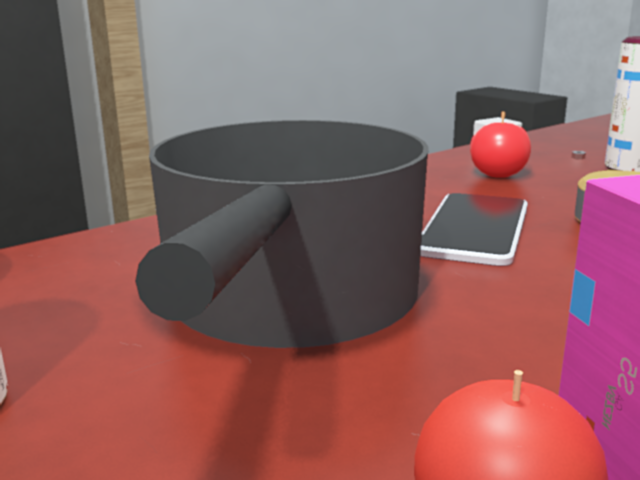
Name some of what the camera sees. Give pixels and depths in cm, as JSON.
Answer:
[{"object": "phone", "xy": [475, 229], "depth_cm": 53.4}]

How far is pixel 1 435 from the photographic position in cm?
31.0

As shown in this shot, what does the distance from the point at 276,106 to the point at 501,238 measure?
89.65 inches

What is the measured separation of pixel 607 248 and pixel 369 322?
0.164 metres

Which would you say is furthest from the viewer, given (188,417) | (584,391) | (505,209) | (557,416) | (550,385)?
(505,209)

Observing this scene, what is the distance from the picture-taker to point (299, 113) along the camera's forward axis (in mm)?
2742

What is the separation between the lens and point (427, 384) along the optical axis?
34.5cm

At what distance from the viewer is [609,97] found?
269.8cm

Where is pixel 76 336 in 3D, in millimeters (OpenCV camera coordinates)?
(-141, 56, 396)

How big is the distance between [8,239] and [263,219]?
2080 mm

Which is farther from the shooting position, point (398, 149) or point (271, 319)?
point (398, 149)

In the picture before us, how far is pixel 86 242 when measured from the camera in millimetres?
540

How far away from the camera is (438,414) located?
0.237 metres

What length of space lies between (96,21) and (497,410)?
2451 millimetres

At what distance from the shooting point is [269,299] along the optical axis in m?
0.370

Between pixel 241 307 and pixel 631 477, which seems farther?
pixel 241 307

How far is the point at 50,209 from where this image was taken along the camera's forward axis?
2179 mm

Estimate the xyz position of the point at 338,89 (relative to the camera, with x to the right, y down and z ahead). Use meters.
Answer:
(0.074, -0.602, 2.749)
